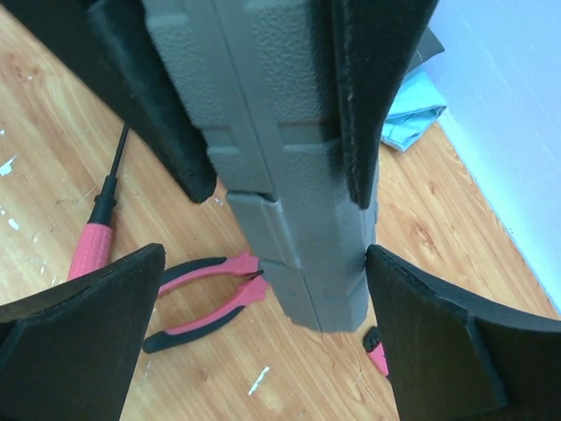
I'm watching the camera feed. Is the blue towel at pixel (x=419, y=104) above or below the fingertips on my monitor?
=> above
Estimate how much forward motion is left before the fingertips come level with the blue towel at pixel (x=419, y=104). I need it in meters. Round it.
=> approximately 0.29 m
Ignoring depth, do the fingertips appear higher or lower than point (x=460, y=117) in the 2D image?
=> lower
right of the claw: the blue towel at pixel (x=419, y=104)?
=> yes
